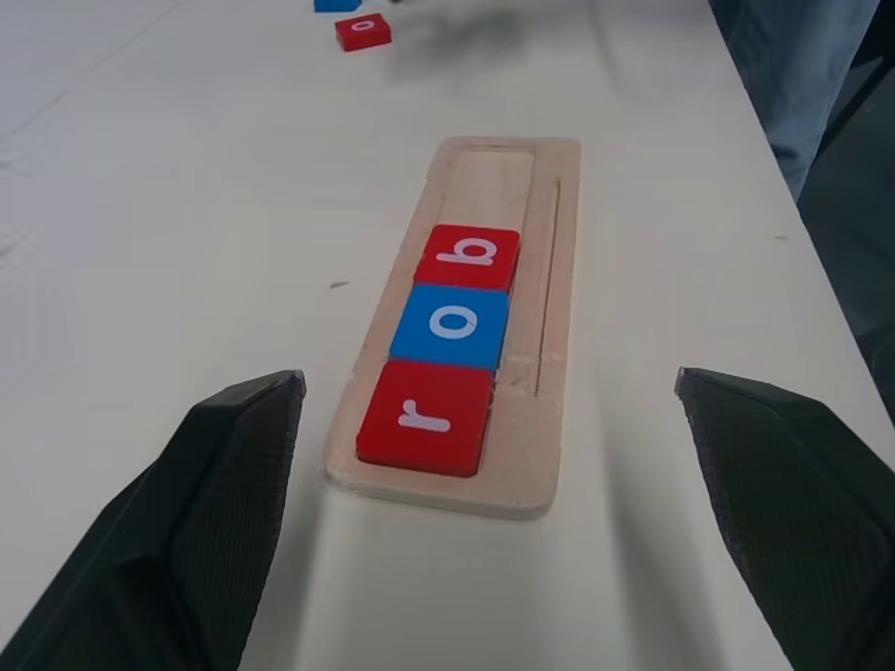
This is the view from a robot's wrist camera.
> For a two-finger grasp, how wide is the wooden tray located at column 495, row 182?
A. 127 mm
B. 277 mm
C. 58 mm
C. 58 mm
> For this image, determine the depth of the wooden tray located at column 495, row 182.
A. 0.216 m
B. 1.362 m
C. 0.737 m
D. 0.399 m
A. 0.216 m
